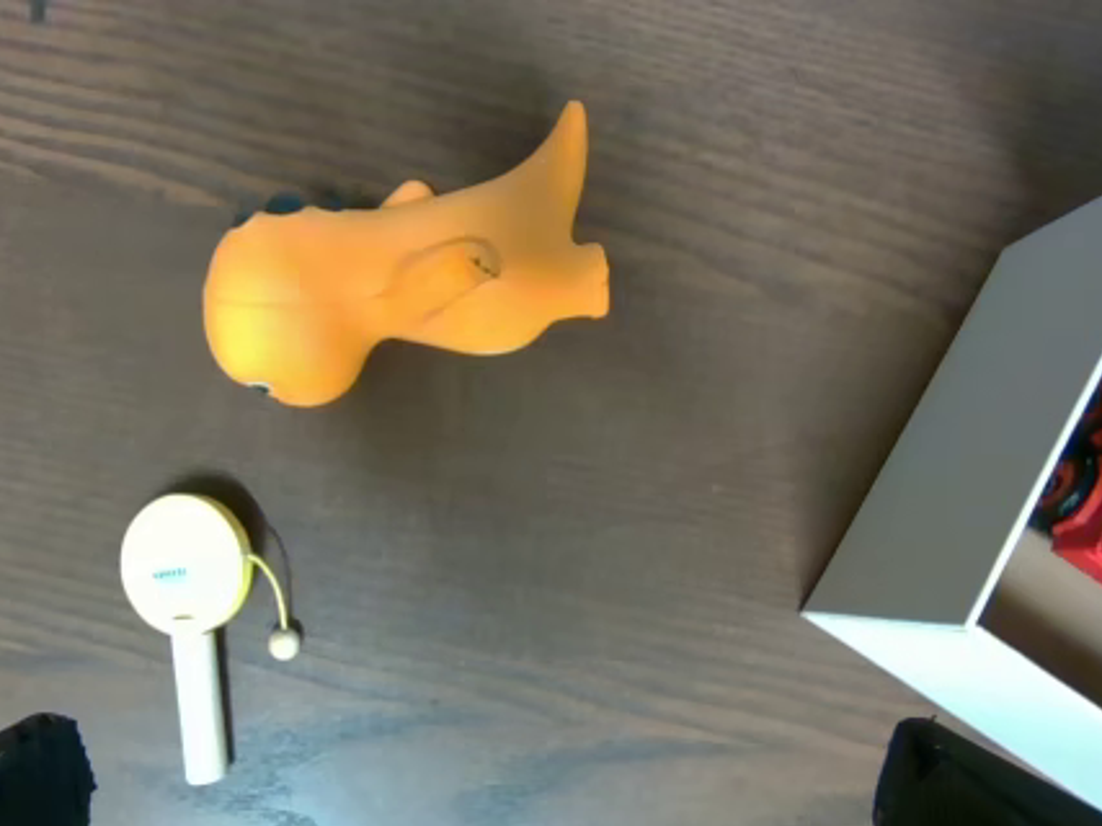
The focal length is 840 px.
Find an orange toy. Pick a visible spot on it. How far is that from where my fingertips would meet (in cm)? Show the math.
Where the fingertips would meet: at (462, 762), depth ≈ 9.5 cm
Orange toy: at (455, 269), depth ≈ 25.9 cm
Ahead = object depth − fingertip depth = 25.9 − 9.5 = 16.4 cm
Right of the fingertips ≈ -0.4 cm
Down from the fingertips ≈ -9.4 cm
Distance = √(ahead² + right² + down²) = √(16.4² + (-0.4)² + (-9.4)²) = 18.9 cm
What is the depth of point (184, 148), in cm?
33.6
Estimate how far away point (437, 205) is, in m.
0.285
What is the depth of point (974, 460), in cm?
26.8
